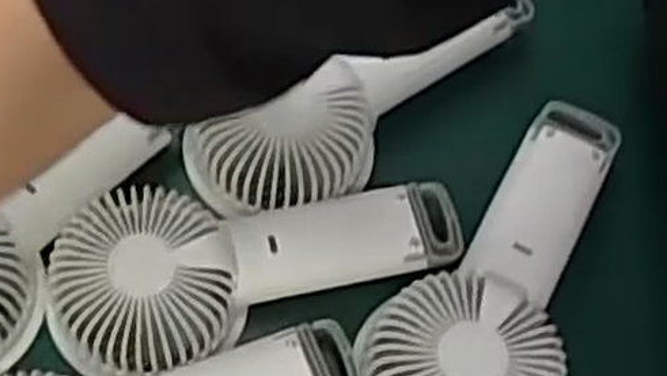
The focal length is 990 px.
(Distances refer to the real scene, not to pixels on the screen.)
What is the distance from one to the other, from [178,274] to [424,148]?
0.155m

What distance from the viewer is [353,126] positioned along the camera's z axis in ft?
1.471

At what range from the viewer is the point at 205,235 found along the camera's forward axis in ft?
1.379

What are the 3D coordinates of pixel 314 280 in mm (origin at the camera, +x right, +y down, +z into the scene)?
(-8, 41, 433)

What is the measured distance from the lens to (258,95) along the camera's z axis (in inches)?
14.48

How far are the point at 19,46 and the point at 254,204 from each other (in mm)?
168

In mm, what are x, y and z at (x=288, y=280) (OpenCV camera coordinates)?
(-20, 41, 430)

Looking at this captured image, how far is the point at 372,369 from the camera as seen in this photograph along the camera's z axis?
416 millimetres

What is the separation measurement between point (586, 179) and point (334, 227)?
117mm

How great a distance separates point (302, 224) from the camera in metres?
0.435

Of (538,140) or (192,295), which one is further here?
(538,140)

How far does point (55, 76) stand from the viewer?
32.0 cm

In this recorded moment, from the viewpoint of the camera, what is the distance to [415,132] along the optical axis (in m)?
0.501

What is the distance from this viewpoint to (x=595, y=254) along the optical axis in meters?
0.471

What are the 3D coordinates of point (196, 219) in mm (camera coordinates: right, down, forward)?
(-60, 14, 425)

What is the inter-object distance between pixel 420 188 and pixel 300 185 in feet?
0.178

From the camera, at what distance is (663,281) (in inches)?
18.00

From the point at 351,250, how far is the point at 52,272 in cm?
13.0

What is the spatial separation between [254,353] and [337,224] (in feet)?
0.226
